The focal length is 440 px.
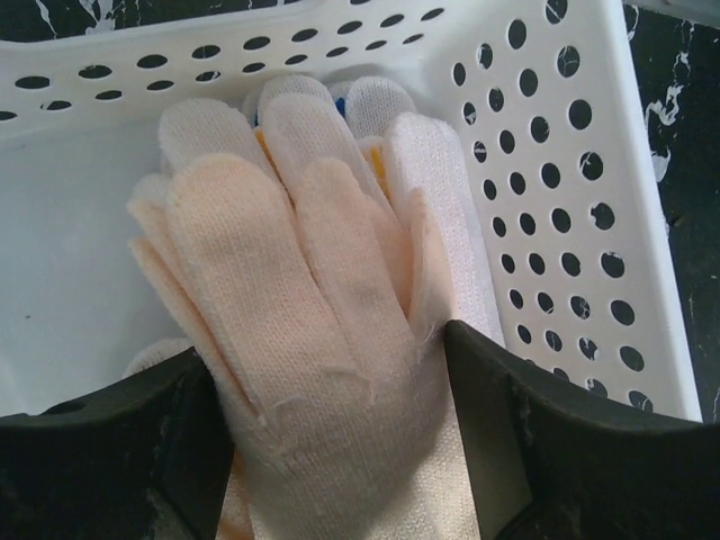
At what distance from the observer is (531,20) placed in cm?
12.7

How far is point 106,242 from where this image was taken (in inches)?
5.87

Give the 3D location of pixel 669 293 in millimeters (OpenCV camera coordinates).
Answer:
(87, 5, 119)

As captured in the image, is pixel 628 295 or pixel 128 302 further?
pixel 128 302

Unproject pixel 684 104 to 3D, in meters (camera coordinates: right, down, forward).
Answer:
(0.176, -0.090, 0.230)

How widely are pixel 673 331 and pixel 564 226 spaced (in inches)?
1.69

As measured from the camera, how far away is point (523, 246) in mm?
162

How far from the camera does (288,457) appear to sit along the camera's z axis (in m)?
0.115

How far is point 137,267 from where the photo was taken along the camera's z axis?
15.2cm

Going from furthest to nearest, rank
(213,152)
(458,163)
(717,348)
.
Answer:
(717,348), (458,163), (213,152)

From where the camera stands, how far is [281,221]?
0.126 m

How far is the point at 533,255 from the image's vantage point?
0.158 meters

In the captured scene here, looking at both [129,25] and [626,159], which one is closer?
[626,159]

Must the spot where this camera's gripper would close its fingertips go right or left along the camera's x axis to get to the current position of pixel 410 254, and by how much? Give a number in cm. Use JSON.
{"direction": "right", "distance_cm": 2.0}

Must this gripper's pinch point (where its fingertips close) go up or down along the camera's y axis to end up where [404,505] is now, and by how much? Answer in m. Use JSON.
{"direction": "down", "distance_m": 0.047}

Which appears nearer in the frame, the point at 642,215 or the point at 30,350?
the point at 642,215

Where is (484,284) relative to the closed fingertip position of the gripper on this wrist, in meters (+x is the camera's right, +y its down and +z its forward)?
(0.055, -0.015, 0.031)

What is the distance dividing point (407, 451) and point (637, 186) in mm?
96

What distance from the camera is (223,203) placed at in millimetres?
119

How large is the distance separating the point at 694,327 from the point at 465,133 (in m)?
0.181

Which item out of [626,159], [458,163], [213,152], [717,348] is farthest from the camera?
[717,348]

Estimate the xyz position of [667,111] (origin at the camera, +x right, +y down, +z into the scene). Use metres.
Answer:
(0.164, -0.084, 0.226)

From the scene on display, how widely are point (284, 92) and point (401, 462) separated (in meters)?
0.126

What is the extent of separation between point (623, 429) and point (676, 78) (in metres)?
0.249

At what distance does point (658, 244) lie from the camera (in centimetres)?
11.7

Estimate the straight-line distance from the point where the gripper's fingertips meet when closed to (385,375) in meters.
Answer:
0.029

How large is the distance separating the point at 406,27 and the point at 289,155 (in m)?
0.059
